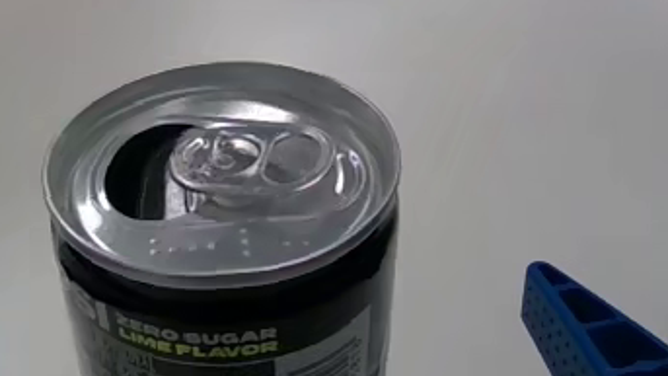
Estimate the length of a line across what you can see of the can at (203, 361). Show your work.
Real size ≈ 4.6 cm
Edges: (80, 361), (384, 361)
Size in pixels = 384 - 80 = 304 px
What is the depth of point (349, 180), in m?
0.108
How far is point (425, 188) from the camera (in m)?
0.264
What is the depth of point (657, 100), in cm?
30.5
